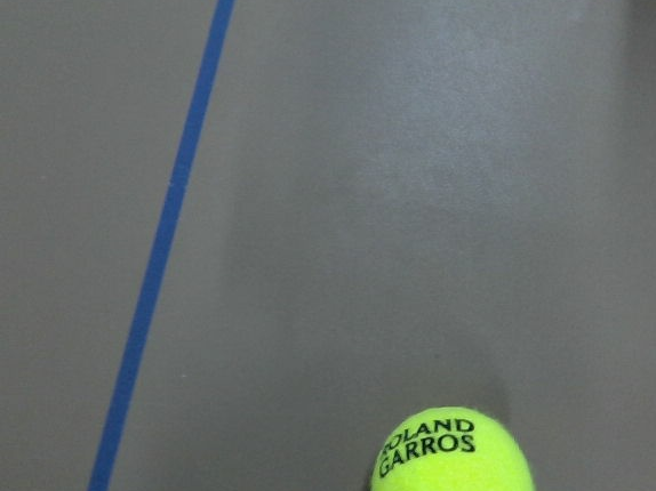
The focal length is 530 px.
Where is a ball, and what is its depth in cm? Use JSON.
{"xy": [450, 469], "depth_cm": 20.3}
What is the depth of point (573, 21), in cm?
30.3
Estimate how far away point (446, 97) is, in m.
0.30
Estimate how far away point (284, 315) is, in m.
0.28
